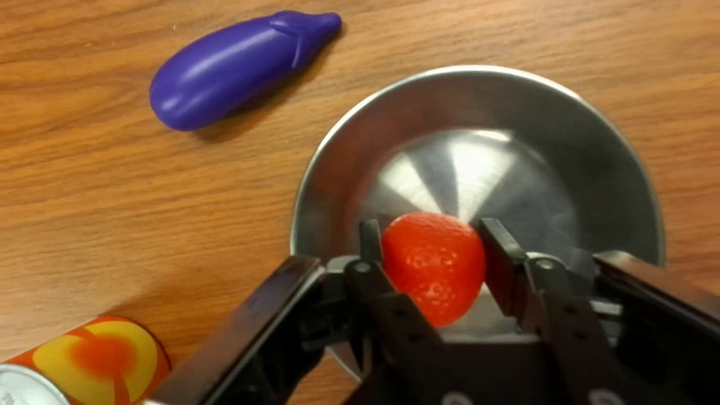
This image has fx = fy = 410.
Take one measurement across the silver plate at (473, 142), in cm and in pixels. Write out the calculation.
Real span ≈ 12.5 cm
Edge pixels: (311, 159), (646, 175)
Span in pixels = √((646 − 311)² + (175 − 159)²) = 335 px
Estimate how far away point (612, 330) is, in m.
0.12
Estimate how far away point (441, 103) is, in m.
0.18
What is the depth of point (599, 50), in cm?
17.6
